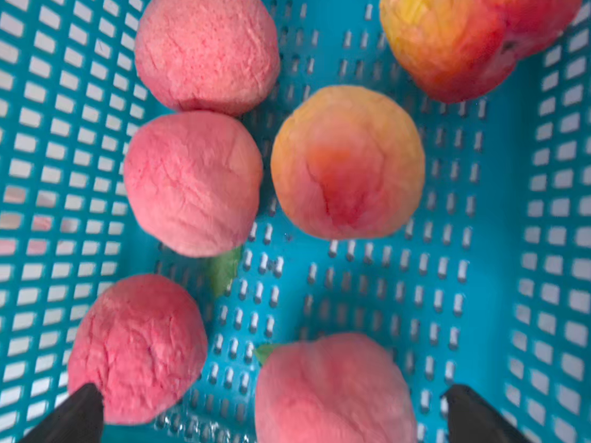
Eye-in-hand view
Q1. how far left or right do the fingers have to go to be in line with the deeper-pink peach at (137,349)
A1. I'd say 5.8 cm left.

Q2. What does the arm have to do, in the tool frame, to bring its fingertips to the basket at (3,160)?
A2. The gripper should go 11.2 cm left, 3.6 cm up and 7.7 cm forward.

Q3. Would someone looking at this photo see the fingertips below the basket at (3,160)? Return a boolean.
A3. True.

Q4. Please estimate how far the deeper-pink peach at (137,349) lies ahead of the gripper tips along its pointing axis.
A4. Something like 5.0 cm.

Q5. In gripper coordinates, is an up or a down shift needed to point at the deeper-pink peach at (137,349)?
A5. It's down.

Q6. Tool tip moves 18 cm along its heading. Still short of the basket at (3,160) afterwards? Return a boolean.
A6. false

